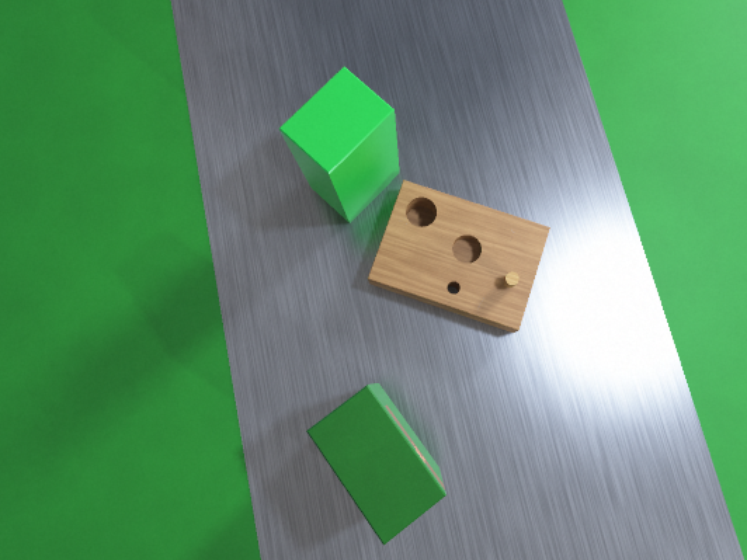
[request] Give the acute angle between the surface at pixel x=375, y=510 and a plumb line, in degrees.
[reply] about 90°
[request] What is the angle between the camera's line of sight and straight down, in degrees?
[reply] about 10°
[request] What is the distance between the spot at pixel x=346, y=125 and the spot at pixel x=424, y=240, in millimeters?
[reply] about 101 mm
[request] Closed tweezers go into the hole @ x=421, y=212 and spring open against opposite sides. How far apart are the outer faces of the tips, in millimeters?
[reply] about 21 mm
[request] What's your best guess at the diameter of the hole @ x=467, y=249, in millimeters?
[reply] about 19 mm
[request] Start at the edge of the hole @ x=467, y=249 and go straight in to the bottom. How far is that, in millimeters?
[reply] about 10 mm
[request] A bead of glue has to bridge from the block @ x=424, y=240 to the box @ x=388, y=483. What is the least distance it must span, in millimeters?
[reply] about 60 mm
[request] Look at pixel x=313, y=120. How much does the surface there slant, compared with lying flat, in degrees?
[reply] about 0°
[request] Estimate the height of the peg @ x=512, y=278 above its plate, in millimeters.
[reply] about 11 mm
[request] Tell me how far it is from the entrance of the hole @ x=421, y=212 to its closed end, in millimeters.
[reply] about 21 mm
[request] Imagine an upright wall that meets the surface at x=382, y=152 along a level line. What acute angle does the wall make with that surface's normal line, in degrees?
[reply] about 90°
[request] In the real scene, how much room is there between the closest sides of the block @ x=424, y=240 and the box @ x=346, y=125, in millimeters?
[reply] about 11 mm
